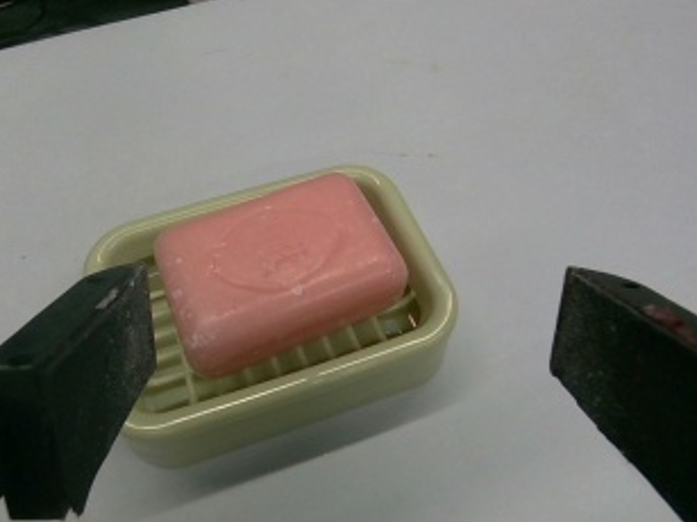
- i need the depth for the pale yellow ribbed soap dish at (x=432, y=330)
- approx. 6 inches
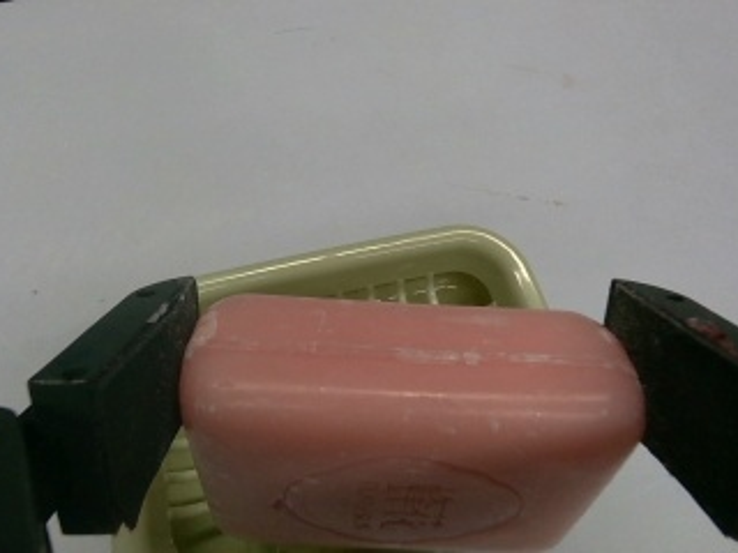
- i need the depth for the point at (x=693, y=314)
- approx. 3 inches
